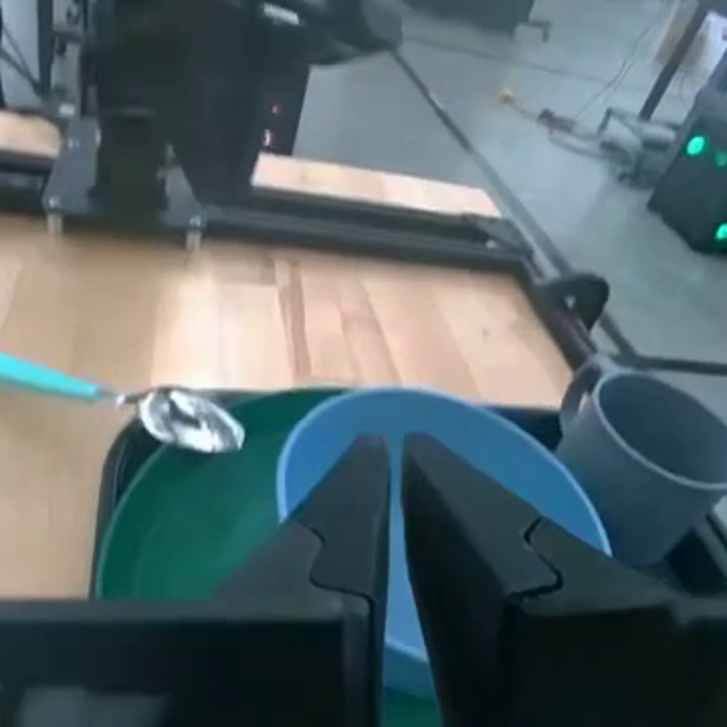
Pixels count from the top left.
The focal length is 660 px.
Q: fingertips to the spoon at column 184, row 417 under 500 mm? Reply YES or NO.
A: YES
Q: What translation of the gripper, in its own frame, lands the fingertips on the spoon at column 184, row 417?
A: left by 95 mm, down by 98 mm and forward by 229 mm
